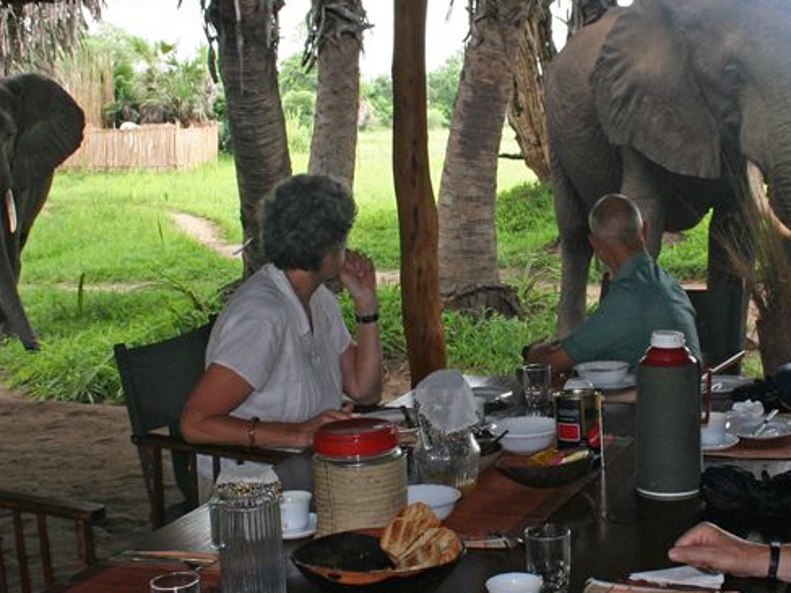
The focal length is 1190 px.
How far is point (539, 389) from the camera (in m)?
3.369
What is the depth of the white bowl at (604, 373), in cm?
381.6
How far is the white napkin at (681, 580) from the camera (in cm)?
209.8
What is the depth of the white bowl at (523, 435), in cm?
294.3
